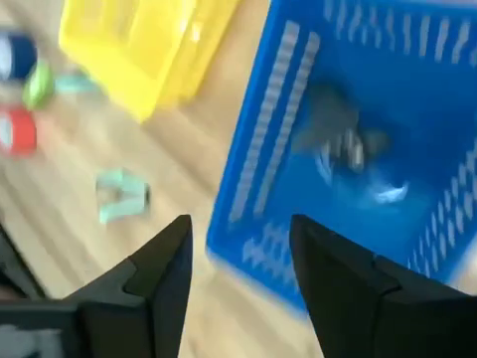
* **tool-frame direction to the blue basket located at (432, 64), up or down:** Up
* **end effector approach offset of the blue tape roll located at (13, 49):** 29 cm
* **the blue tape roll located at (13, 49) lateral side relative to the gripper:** Left
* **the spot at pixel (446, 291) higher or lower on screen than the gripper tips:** Lower
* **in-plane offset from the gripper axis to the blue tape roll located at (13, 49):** 24 cm to the left and 7 cm up
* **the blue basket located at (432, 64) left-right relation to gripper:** Right
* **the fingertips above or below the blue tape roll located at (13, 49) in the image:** Below
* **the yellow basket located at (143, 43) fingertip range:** 22 cm
